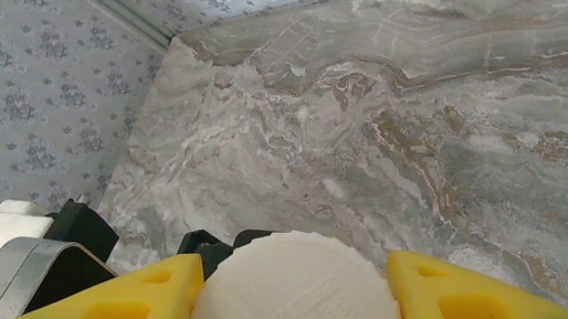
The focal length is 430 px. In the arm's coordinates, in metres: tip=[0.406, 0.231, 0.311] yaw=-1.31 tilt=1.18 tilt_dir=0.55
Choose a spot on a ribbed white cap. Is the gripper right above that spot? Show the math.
Ribbed white cap: pixel (295, 302)
Spot straight below the gripper: (292, 276)
Gap right in the picture: about 0.011 m
Gap up in the picture: about -0.010 m
Picture right, in the arm's axes = (cos(yaw), sin(yaw)) = (cos(-1.31), sin(-1.31)) = (0.258, -0.966)
Picture up, in the arm's axes = (-sin(yaw), cos(yaw)) = (0.966, 0.258)
Move = gap right * picture right + gap up * picture up = 0.011 * (0.258, -0.966) + (-0.010) * (0.966, 0.258) = (-0.007, -0.013) m
Goal = tip + move = (0.406, 0.231) + (-0.007, -0.013) = (0.399, 0.218) m
Distance to move = sqrt((-0.007)^2 + (-0.013)^2) = 0.015 m
Lined up (within 0.02 m)? 0.015 < 0.02, so yes
